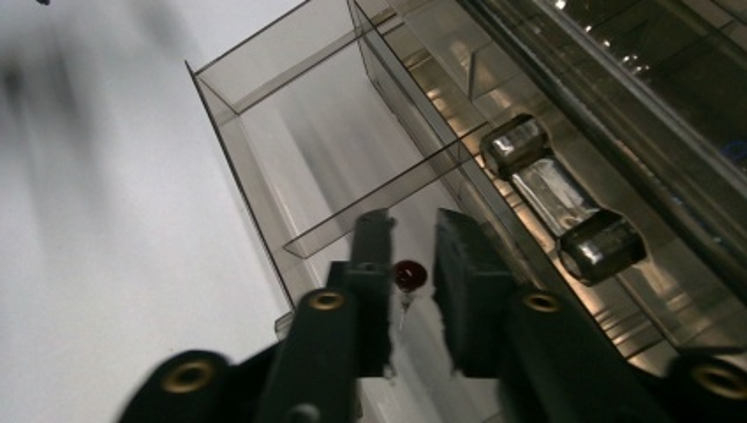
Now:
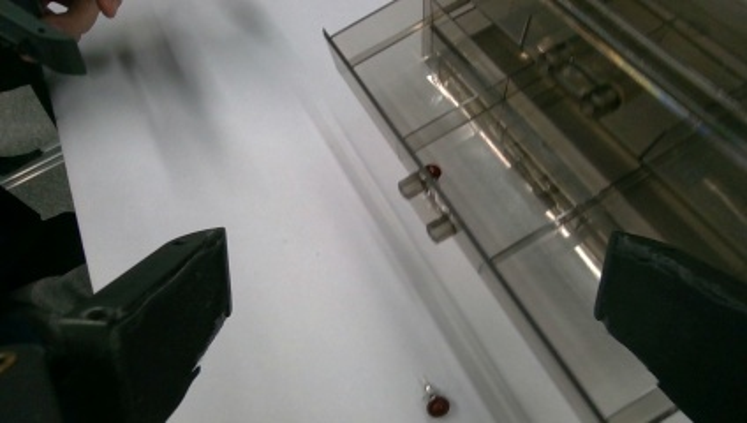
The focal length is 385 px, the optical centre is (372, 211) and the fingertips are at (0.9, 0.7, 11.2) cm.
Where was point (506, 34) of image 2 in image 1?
[446, 71]
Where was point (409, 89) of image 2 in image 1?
[348, 123]
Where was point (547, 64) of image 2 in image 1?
[496, 160]
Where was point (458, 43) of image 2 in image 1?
[394, 69]
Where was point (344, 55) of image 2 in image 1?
[225, 98]
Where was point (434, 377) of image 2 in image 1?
out of view
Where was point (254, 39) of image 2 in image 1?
[163, 53]
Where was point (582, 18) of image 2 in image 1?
[555, 84]
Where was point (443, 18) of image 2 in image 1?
[372, 32]
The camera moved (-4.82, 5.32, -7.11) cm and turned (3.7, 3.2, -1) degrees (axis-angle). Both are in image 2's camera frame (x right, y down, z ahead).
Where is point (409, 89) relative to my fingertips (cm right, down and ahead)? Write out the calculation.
Match in image 1: (348, 123)
Lens distortion: small
Corrected for the turn = (348, 123) rotated by (-3.7, -3.2, 1) degrees = (328, 148)
Disparity in x = 328 - 409 = -81 px
Pixels from centre = 328 - 372 = -44 px
Depth = (focal length * move right - pixels from centre * move ahead) / disparity = (385 * (-4.82) - (-44) * (-7.11)) / (-81) = (-1855.7 - 312.84) / (-81) = -2168.54 / (-81) = 26.8 cm
Right of the camera = (x - centre x) * depth / focal length = (409 - 372) * 26.8 / 385 = 2.6 cm
Down from the camera = (y - centre y) * depth / focal length = (89 - 211) * 26.8 / 385 = -8.5 cm
Offset = (right, down, depth) - fingertips = (2.6, -8.5, 26.8) - (0.9, 0.7, 11.2) = (1.7, -9.2, 15.6) cm
Is that point where the fingertips would close? no
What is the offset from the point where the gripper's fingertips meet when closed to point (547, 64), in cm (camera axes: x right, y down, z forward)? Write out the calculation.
Match in image 1: (496, 160)
Lens distortion: small
Corrected for the turn = (496, 160) rotated by (-3.7, -3.2, 1) degrees = (473, 188)
Disparity in y = 188 - 64 = 124 px
Pixels from centre = 188 - 211 = -23 px
Depth = (focal length * move down - pixels from centre * move ahead) / disparity = (385 * 5.32 - (-23) * (-7.11)) / 124 = (2048.2 - 163.53) / 124 = 1884.67 / 124 = 15.2 cm
Right of the camera = (x - centre x) * depth / focal length = (547 - 372) * 15.2 / 385 = 6.9 cm
Down from the camera = (y - centre y) * depth / focal length = (64 - 211) * 15.2 / 385 = -5.8 cm
Offset = (right, down, depth) - fingertips = (6.9, -5.8, 15.2) - (0.9, 0.7, 11.2) = (6.0, -6.5, 4.0) cm
Is that point where the fingertips would close? no
